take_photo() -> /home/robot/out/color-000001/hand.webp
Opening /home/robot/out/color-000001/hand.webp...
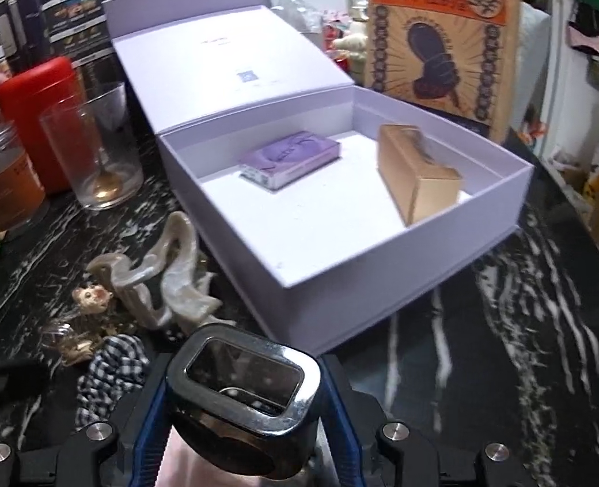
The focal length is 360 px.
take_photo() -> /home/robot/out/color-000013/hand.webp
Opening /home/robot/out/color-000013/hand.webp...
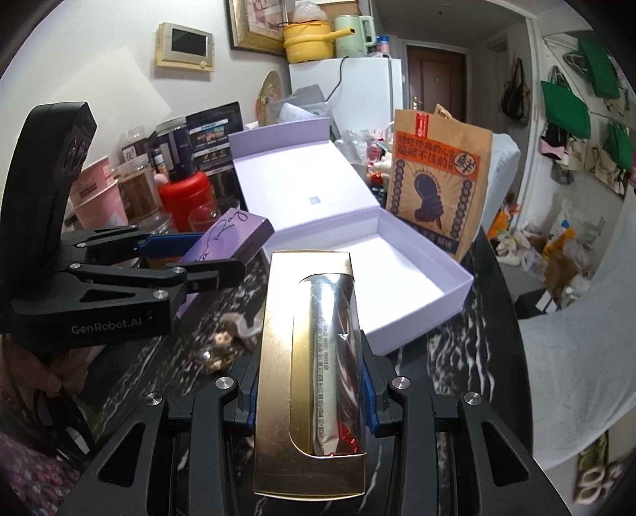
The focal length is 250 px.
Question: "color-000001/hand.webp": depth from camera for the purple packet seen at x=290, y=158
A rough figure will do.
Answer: about 32 centimetres

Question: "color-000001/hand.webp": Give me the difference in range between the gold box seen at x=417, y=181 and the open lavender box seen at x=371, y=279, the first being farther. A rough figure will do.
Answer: about 6 centimetres

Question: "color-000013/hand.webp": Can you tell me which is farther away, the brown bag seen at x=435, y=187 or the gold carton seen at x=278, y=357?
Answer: the brown bag

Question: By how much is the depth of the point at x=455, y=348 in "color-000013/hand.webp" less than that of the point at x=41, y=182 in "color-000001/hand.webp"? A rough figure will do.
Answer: 7 centimetres

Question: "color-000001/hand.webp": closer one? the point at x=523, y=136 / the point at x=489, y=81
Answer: the point at x=489, y=81

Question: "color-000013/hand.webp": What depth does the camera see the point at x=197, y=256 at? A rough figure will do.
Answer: about 16 centimetres

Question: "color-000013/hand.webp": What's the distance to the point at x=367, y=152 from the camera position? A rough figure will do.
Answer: about 55 centimetres

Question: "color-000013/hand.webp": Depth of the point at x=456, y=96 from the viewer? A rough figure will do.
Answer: about 247 centimetres

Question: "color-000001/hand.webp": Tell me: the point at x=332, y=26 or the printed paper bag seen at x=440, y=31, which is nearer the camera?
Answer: the printed paper bag seen at x=440, y=31

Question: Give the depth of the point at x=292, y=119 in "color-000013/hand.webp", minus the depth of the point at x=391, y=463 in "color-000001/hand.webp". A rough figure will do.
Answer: 52 centimetres

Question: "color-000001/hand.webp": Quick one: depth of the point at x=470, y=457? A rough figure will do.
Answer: about 7 centimetres

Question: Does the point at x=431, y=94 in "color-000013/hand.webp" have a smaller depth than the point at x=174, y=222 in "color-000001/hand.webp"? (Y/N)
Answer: N

